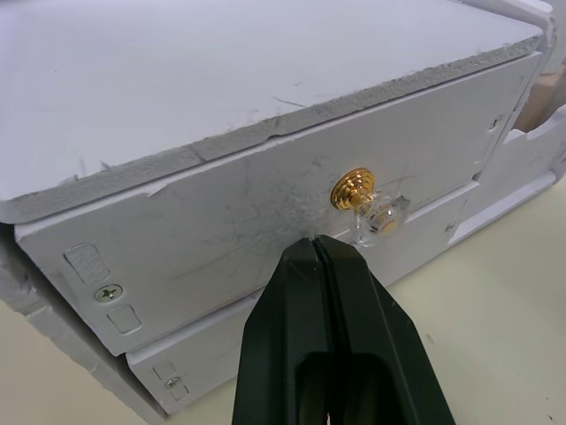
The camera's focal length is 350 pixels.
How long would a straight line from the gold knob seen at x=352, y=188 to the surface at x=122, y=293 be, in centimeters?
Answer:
6.1
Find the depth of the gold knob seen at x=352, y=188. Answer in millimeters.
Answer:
93
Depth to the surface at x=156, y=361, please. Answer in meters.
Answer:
0.097
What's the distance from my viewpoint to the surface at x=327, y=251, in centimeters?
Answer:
8.7
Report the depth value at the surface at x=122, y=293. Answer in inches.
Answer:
3.0
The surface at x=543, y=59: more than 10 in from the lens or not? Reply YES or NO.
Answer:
NO
